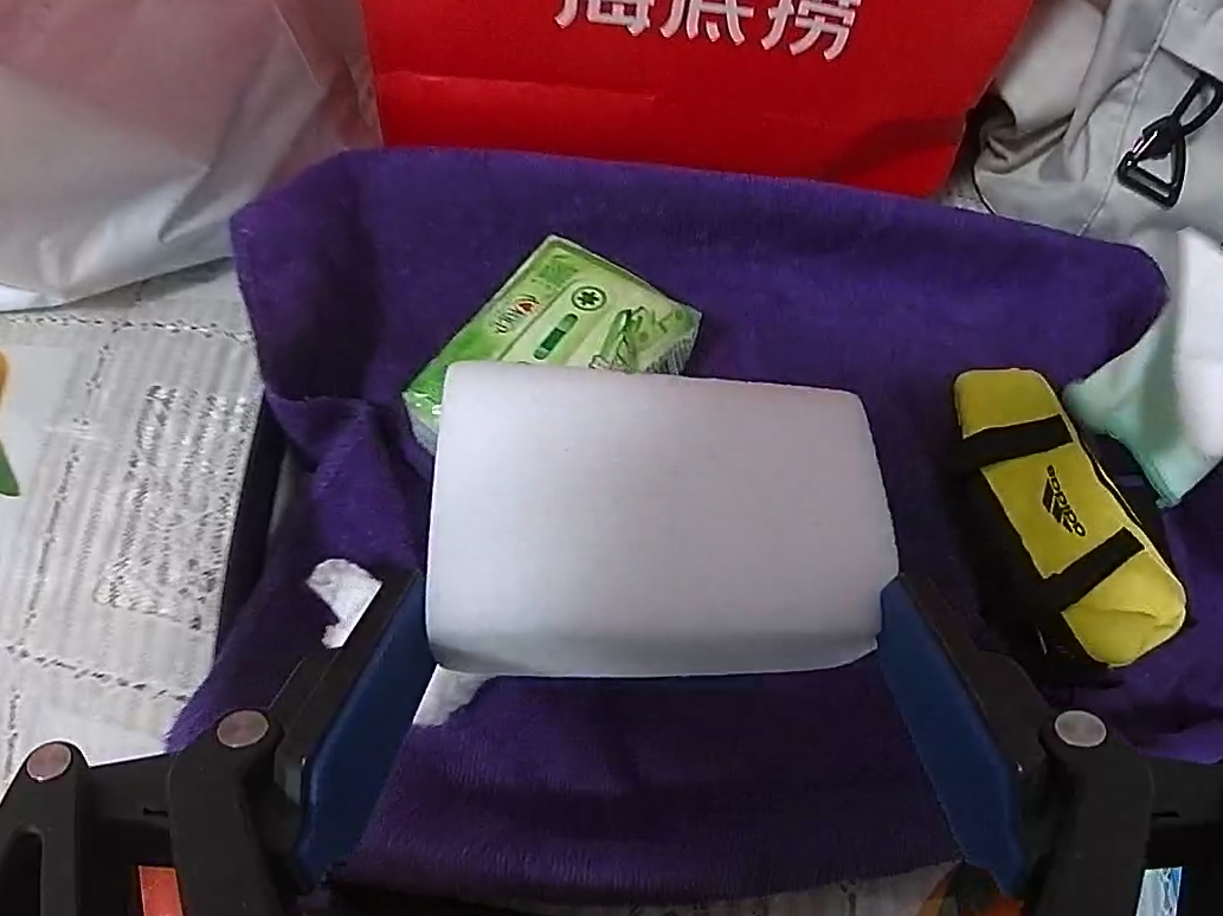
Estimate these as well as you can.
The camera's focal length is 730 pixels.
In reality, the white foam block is 0.051 metres wide.
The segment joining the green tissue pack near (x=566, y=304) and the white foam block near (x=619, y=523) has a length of 0.101 metres.
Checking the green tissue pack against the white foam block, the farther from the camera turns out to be the green tissue pack.
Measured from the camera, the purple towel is 0.165 metres away.
